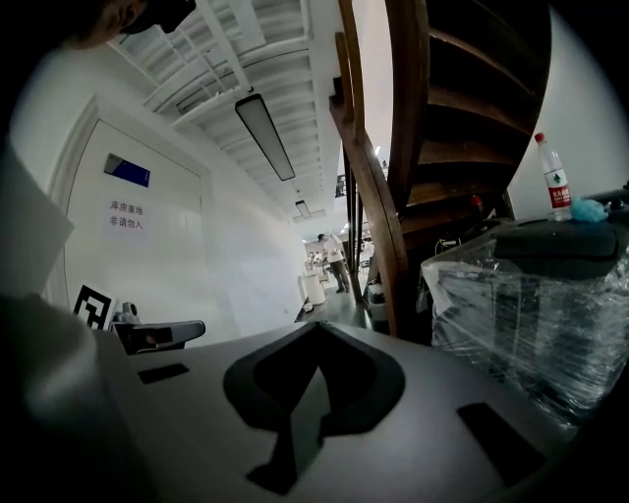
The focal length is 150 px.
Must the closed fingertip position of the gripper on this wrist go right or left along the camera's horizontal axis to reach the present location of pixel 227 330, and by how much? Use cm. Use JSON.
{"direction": "left", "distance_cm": 68.3}

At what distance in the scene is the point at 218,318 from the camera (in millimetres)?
900

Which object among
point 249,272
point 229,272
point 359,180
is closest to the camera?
point 359,180

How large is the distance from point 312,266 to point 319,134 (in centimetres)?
382.1

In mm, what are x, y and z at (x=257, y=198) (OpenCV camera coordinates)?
(-952, -801, 2167)

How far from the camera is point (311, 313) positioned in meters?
2.831

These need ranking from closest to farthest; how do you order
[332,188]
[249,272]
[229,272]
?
[229,272], [249,272], [332,188]

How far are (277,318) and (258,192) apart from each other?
6.482 feet

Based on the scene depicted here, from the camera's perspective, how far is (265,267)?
1947 mm

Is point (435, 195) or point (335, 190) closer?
point (435, 195)

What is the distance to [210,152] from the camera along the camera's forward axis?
3.662 feet

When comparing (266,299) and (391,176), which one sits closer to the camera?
(391,176)

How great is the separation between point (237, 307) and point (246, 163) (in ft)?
5.819

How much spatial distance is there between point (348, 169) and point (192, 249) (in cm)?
145.1

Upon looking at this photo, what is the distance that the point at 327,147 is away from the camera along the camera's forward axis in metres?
1.692

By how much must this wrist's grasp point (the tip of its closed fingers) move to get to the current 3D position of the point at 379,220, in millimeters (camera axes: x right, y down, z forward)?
(364, -226, 720)

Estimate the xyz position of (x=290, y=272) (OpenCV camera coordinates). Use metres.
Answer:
(-0.585, 0.468, 3.014)

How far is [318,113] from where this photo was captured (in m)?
1.175

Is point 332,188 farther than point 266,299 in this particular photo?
Yes

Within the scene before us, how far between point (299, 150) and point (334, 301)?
3.024 m

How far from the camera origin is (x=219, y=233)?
3.773ft

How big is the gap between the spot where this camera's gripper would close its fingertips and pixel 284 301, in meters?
2.373

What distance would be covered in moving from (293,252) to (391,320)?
118.76 inches

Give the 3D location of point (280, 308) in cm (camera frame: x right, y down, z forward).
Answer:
(-55.8, 86.4, 205.5)

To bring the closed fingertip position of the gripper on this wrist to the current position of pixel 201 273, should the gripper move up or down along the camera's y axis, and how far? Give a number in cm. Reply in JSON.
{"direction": "down", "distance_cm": 11.0}

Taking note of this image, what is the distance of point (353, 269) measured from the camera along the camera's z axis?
2630 mm

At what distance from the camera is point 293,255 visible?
3.581m
